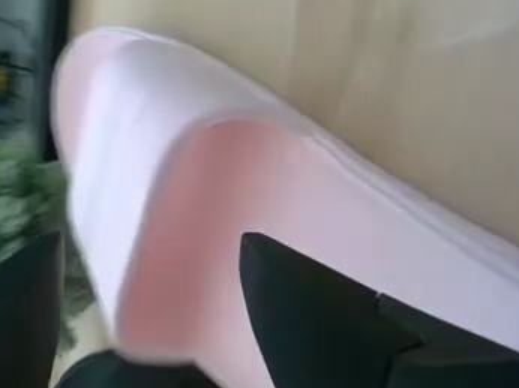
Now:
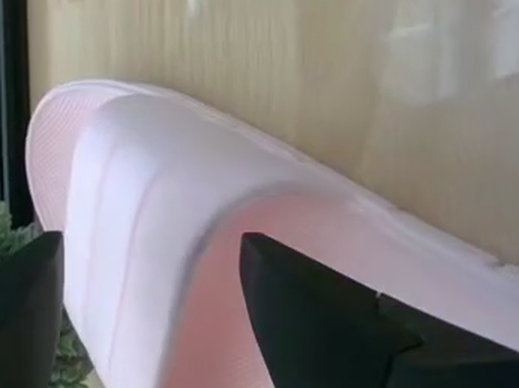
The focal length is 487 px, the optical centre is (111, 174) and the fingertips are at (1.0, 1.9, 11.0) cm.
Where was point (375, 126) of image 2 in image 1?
[351, 84]
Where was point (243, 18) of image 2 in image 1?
out of view
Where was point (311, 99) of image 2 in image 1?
[301, 58]
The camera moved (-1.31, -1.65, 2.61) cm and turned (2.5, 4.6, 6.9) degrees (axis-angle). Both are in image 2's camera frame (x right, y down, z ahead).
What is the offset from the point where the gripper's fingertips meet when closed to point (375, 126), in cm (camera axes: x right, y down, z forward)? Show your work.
Same point in image 1: (351, 84)
Lens distortion: small
Corrected for the turn = (351, 84) rotated by (-2.5, -4.6, -6.9) degrees = (292, 84)
Disparity in x = 292 - 375 = -83 px
Pixels from centre = 292 - 111 = 181 px
Depth = (focal length * move right - pixels from centre * move ahead) / disparity = (487 * (-1.31) - 181 * 2.61) / (-83) = (-637.97 - 472.41) / (-83) = -1110.38 / (-83) = 13.4 cm
Right of the camera = (x - centre x) * depth / focal length = (375 - 111) * 13.4 / 487 = 7.3 cm
Down from the camera = (y - centre y) * depth / focal length = (126 - 174) * 13.4 / 487 = -1.3 cm
Offset = (right, down, depth) - fingertips = (7.3, -1.3, 13.4) - (1.0, 1.9, 11.0) = (6.3, -3.2, 2.4) cm
Between the fingers? no
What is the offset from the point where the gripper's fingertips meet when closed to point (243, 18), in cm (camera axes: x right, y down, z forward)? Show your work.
Same point in image 1: out of view, so can't triangulate
Depth ~ 16.3 cm
Right of the camera = (x - centre x) * depth / focal length = (243 - 111) * 16.3 / 487 = 4.4 cm
Down from the camera = (y - centre y) * depth / focal length = (18 - 174) * 16.3 / 487 = -5.2 cm
Offset = (right, down, depth) - fingertips = (4.4, -5.2, 16.3) - (1.0, 1.9, 11.0) = (3.4, -7.1, 5.3) cm
Between the fingers? no
